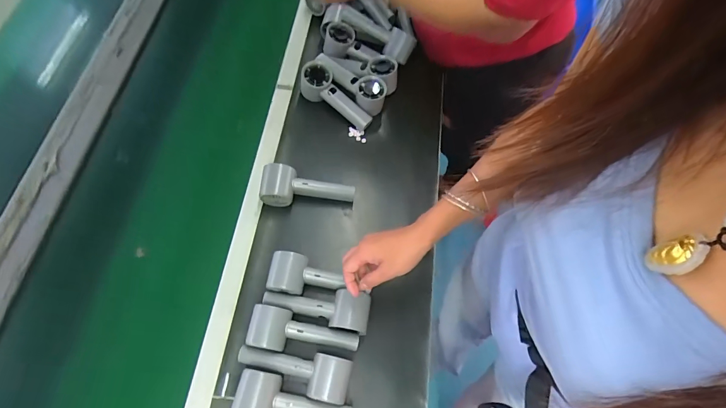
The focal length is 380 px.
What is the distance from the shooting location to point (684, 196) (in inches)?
7.47

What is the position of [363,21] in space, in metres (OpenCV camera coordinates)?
(0.001, -0.375, 0.774)

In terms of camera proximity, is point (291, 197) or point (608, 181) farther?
point (291, 197)

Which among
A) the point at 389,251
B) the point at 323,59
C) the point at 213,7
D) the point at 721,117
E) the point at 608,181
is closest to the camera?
the point at 721,117

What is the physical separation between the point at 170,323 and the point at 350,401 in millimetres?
540

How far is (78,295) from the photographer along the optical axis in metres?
0.717

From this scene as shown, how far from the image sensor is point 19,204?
62.5cm

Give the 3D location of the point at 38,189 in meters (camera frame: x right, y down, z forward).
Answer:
(-0.563, -0.025, 0.654)

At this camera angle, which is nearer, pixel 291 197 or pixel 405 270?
pixel 405 270

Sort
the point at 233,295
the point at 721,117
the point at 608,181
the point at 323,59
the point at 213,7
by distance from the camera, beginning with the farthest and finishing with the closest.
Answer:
the point at 213,7 > the point at 323,59 > the point at 233,295 > the point at 608,181 > the point at 721,117

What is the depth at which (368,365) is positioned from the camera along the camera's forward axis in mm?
555

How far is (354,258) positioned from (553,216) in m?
0.289

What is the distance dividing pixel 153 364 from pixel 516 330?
30.62 inches

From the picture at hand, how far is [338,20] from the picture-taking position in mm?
759

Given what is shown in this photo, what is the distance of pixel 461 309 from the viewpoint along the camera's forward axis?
0.867m

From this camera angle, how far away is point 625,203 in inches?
8.28

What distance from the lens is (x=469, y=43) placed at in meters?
0.668

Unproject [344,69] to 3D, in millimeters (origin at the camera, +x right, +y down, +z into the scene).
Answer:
(-36, -256, 722)

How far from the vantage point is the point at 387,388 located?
55.0cm

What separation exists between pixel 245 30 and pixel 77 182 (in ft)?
2.403

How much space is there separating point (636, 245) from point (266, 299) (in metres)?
0.475

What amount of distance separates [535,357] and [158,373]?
78.4 centimetres

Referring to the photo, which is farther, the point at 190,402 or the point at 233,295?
the point at 233,295
